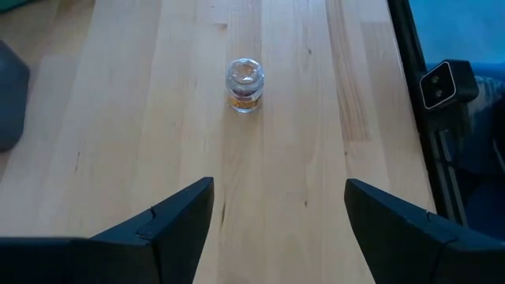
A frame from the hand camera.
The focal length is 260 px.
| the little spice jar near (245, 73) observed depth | 26.2cm. |
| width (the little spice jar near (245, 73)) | 3.8cm. |
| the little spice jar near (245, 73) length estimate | 6.2cm. |
